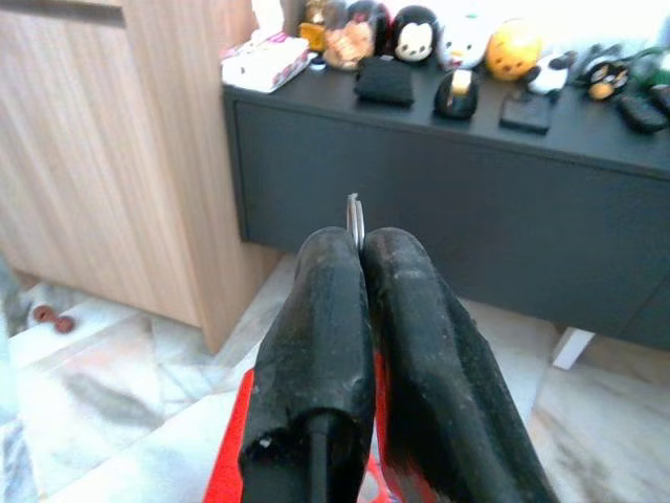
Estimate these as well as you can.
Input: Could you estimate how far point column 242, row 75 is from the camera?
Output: The camera is 73.3 centimeters from point column 242, row 75.
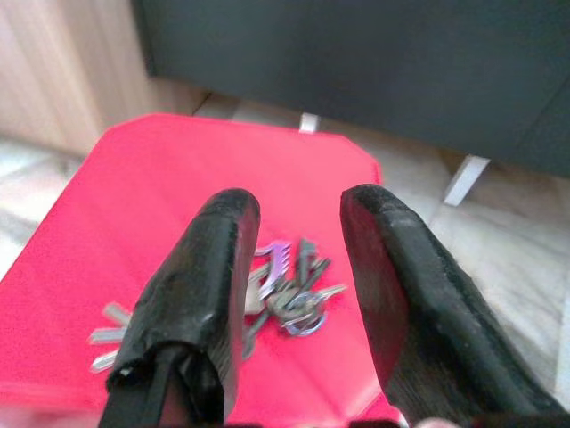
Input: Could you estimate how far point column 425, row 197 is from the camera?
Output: The camera is 95.3 centimeters from point column 425, row 197.
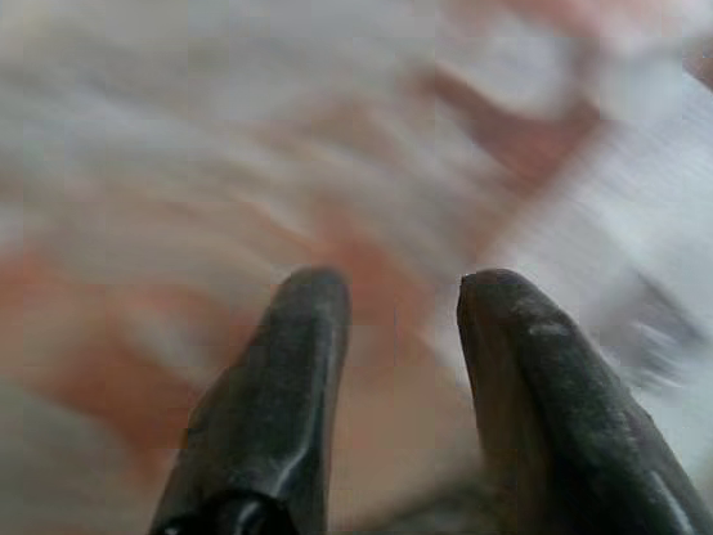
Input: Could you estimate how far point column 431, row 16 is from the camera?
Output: The camera is 13.9 centimeters from point column 431, row 16.
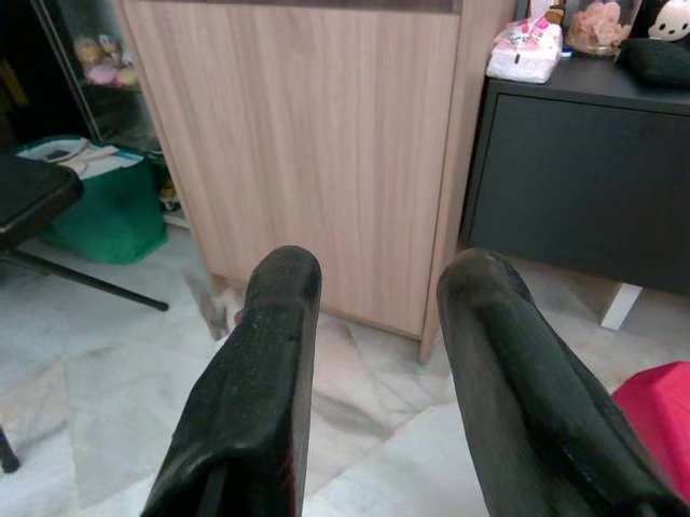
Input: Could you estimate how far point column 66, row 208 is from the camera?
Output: The camera is 86.2 centimeters from point column 66, row 208.
